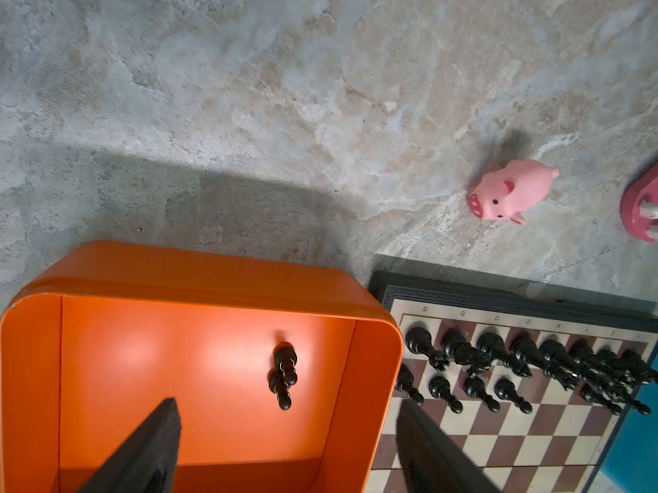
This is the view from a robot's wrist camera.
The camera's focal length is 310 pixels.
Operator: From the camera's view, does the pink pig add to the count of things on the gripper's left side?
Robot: No.
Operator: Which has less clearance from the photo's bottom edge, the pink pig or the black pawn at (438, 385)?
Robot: The black pawn.
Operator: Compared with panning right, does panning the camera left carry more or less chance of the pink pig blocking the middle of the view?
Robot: Less.
